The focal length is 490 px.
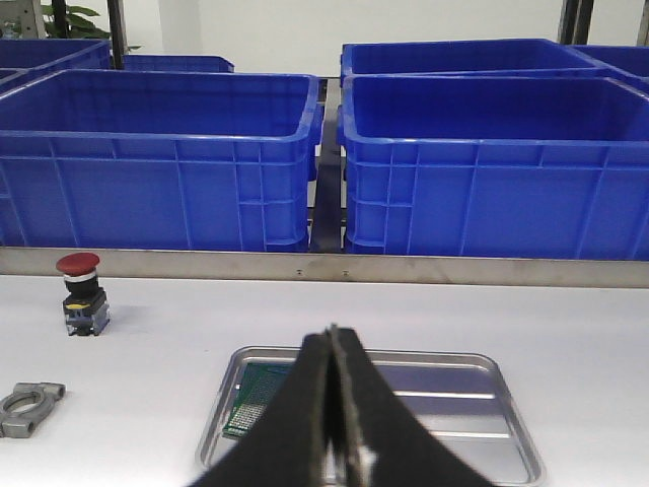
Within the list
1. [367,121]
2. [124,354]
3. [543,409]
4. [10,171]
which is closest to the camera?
[543,409]

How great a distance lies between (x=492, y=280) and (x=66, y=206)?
486 mm

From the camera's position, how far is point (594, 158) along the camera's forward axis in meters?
0.495

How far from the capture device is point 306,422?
7.7 centimetres

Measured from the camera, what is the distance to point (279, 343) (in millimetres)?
474

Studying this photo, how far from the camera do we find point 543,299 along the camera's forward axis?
0.537 m

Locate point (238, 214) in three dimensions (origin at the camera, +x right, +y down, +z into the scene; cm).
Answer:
(-9.9, -2.0, 54.5)

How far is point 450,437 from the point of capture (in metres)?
0.356

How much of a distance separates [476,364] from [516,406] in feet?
0.179

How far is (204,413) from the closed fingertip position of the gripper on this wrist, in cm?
30.6

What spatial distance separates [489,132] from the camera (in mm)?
744

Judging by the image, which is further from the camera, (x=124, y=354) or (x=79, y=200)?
(x=79, y=200)

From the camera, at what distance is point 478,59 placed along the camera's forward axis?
887 millimetres

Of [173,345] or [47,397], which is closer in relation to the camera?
[47,397]

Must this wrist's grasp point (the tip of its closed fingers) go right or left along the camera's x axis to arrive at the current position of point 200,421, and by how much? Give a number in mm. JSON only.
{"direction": "left", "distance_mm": 98}

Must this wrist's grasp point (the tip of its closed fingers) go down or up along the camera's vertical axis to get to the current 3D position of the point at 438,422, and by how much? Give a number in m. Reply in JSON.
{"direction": "down", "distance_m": 0.108}

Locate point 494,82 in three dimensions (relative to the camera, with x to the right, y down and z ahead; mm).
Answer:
(237, -215, 715)

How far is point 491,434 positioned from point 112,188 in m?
0.447

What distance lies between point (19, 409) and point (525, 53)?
88.4 centimetres

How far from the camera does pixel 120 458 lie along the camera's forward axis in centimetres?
34.8

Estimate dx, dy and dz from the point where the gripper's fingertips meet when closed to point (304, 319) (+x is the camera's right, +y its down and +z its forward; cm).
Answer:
(-2.5, 5.6, 39.1)

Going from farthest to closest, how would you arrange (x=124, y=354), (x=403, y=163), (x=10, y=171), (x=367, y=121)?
(x=367, y=121) → (x=10, y=171) → (x=403, y=163) → (x=124, y=354)

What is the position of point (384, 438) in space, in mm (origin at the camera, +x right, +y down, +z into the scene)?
(8, 30, 72)

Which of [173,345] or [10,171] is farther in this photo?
[10,171]

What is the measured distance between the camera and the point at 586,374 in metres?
0.424

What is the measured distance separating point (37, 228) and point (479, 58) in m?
0.743

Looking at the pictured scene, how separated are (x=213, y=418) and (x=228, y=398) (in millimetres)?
23
